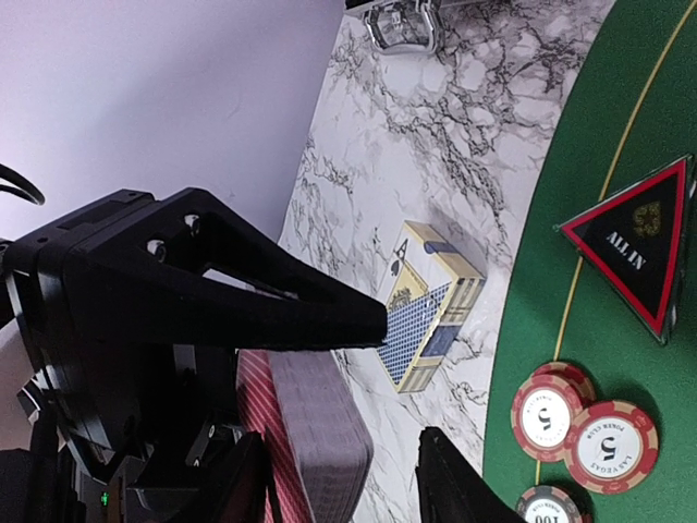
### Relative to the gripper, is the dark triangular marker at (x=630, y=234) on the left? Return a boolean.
false

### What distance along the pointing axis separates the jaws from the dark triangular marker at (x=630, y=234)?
4.0 centimeters

